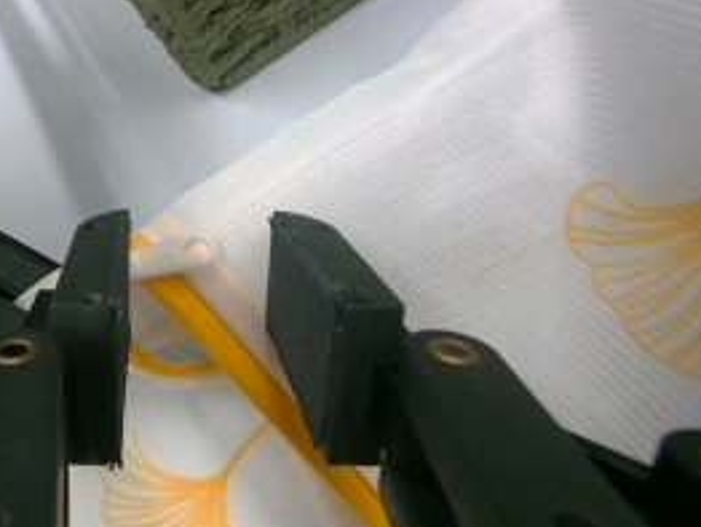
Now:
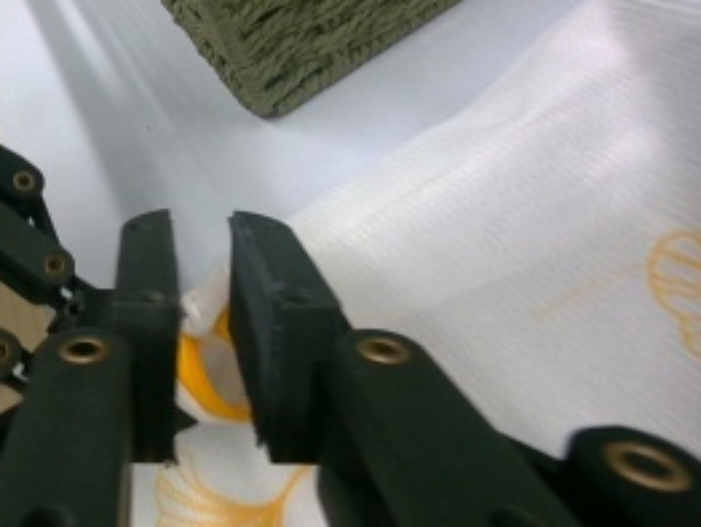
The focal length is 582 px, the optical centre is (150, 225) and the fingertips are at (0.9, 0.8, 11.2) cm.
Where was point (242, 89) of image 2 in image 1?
[189, 62]
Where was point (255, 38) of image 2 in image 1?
[199, 8]
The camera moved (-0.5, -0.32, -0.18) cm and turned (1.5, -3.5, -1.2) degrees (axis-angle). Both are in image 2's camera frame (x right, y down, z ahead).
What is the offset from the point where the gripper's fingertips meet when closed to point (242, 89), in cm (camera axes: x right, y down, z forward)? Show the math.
Same point in image 1: (189, 62)
Lens distortion: small
Corrected for the turn = (189, 62) rotated by (-1.5, 3.5, 1.2) degrees = (228, 79)
Parallax in x = 228 − 242 = -14 px
Pixels from centre = 228 − 150 = 78 px
Depth = (focal length × move right − pixels from centre × move ahead) ÷ parallax = (582 × (-0.5) − 78 × (-0.18)) ÷ (-14) = (-291 − (-14.04)) ÷ (-14) = -276.96 ÷ (-14) = 19.8 cm
Right of the camera = (x − centre x) × depth ÷ focal length = (242 − 150) × 19.8 ÷ 582 = 3.1 cm
Down from the camera = (y − centre y) × depth ÷ focal length = (89 − 225) × 19.8 ÷ 582 = -4.6 cm
From the fingertips = (right, down, depth) − fingertips = (3.1, -4.6, 19.8) − (0.9, 0.8, 11.2) = (2.2, -5.4, 8.6) cm
Between the fingers? no
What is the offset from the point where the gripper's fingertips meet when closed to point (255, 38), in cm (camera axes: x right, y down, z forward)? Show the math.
Same point in image 1: (199, 8)
Lens distortion: small
Corrected for the turn = (199, 8) rotated by (-1.5, 3.5, 1.2) degrees = (239, 25)
Parallax in x = 239 − 255 = -16 px
Pixels from centre = 239 − 150 = 89 px
Depth = (focal length × move right − pixels from centre × move ahead) ÷ parallax = (582 × (-0.5) − 89 × (-0.18)) ÷ (-16) = (-291 − (-16.02)) ÷ (-16) = -274.98 ÷ (-16) = 17.2 cm
Right of the camera = (x − centre x) × depth ÷ focal length = (255 − 150) × 17.2 ÷ 582 = 3.1 cm
Down from the camera = (y − centre y) × depth ÷ focal length = (38 − 225) × 17.2 ÷ 582 = -5.5 cm
From the fingertips = (right, down, depth) − fingertips = (3.1, -5.5, 17.2) − (0.9, 0.8, 11.2) = (2.2, -6.3, 6.0) cm
Between the fingers? no
